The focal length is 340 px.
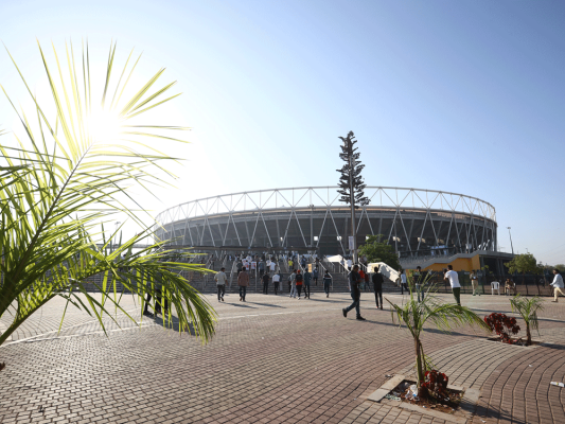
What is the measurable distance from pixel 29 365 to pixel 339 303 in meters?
11.4

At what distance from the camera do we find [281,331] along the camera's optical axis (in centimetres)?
782

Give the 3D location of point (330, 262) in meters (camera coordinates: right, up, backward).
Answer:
(4.48, -4.73, -31.95)

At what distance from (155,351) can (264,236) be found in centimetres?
5715

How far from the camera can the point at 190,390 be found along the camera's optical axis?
160 inches

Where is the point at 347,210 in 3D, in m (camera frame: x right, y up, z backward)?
(10.83, 0.23, -57.01)

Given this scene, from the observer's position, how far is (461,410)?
11.3ft

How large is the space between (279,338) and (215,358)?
185 centimetres

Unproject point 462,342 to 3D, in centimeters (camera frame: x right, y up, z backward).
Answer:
(350, -255, -660)

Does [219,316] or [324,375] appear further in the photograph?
[219,316]

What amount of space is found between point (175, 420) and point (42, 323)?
25.8 feet

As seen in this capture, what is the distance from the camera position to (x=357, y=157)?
2937cm

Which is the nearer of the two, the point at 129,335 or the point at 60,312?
the point at 129,335

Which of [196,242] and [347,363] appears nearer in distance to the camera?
[347,363]

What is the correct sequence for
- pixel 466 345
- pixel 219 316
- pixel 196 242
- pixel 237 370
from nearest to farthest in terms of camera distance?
pixel 237 370, pixel 466 345, pixel 219 316, pixel 196 242

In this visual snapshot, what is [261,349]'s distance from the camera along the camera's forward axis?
6.07 metres

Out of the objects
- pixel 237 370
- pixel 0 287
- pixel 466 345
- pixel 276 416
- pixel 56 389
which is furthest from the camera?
pixel 466 345

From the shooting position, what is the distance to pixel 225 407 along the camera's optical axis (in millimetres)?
3566

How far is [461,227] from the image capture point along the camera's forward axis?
61819 millimetres

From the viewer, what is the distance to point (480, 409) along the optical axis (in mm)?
3433

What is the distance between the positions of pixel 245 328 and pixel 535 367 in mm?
5655

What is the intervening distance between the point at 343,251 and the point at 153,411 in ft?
174

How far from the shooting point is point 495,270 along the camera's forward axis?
178 ft
